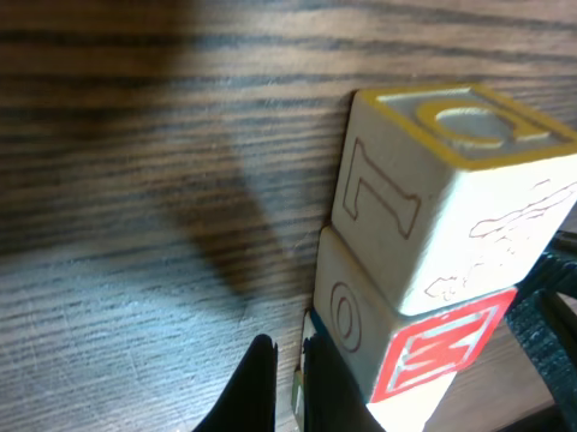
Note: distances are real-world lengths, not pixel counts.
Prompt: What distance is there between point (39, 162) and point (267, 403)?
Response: 5 centimetres

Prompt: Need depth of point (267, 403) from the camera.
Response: 7 centimetres

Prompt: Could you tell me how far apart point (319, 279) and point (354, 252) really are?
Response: 2 centimetres

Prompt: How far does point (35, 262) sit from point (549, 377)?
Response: 12 centimetres

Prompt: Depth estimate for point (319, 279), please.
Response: 10 centimetres

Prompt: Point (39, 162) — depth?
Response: 6 centimetres

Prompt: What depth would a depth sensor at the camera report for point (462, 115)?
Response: 7 centimetres

